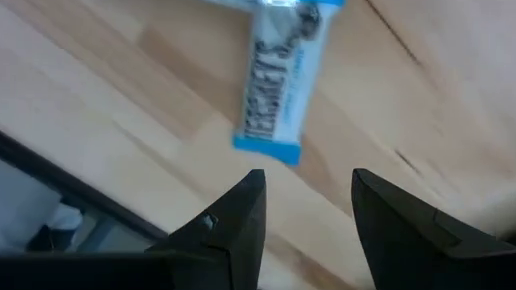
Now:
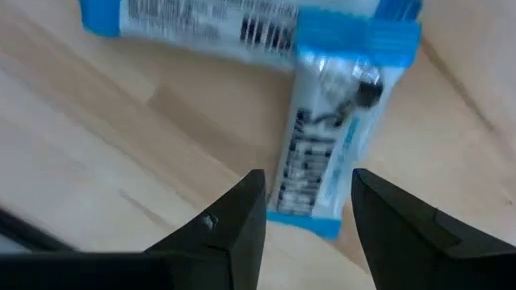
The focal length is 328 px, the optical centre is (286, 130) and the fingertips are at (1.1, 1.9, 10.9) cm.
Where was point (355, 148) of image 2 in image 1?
[303, 75]
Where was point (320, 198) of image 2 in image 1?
[279, 122]
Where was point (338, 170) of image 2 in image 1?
[290, 95]
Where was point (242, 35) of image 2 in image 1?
out of view
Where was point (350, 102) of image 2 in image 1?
[296, 36]
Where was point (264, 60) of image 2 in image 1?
[227, 0]
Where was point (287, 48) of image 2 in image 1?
out of view
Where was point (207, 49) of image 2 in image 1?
out of view
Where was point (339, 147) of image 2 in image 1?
[290, 75]
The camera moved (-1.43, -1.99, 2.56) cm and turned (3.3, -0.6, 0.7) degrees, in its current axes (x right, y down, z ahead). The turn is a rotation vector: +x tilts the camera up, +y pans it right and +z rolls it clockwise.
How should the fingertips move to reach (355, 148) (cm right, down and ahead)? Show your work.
Match in image 1: (303, 75)
Lens distortion: small
Without the rotation = (303, 75) rotated by (-3.3, 0.6, -0.7) degrees = (306, 94)
Parallax in y = 94 − 148 = -54 px
Pixels from centre = 94 − 130 = -36 px
Depth = (focal length × move down − pixels from centre × move ahead) ÷ parallax = (328 × (-1.99) − (-36) × 2.56) ÷ (-54) = (-652.72 − (-92.16)) ÷ (-54) = -560.56 ÷ (-54) = 10.4 cm
Right of the camera = (x − centre x) × depth ÷ focal length = (355 − 286) × 10.4 ÷ 328 = 2.2 cm
Down from the camera = (y − centre y) × depth ÷ focal length = (148 − 130) × 10.4 ÷ 328 = 0.6 cm
Offset = (right, down, depth) − fingertips = (2.2, 0.6, 10.4) − (1.1, 1.9, 10.9) = (1.1, -1.3, -0.5) cm
Between the fingers? maybe
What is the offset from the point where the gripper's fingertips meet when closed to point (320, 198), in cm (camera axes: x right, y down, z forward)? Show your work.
Match in image 1: (279, 122)
Lens distortion: small
Without the rotation = (279, 122) rotated by (-3.3, 0.6, -0.7) degrees = (282, 141)
Parallax in y = 141 − 198 = -57 px
Pixels from centre = 141 − 130 = 11 px
Depth = (focal length × move down − pixels from centre × move ahead) ÷ parallax = (328 × (-1.99) − 11 × 2.56) ÷ (-57) = (-652.72 − 28.16) ÷ (-57) = -680.88 ÷ (-57) = 11.9 cm
Right of the camera = (x − centre x) × depth ÷ focal length = (320 − 286) × 11.9 ÷ 328 = 1.2 cm
Down from the camera = (y − centre y) × depth ÷ focal length = (198 − 130) × 11.9 ÷ 328 = 2.5 cm
Offset = (right, down, depth) − fingertips = (1.2, 2.5, 11.9) − (1.1, 1.9, 10.9) = (0.1, 0.6, 1.0) cm
Between the fingers? maybe
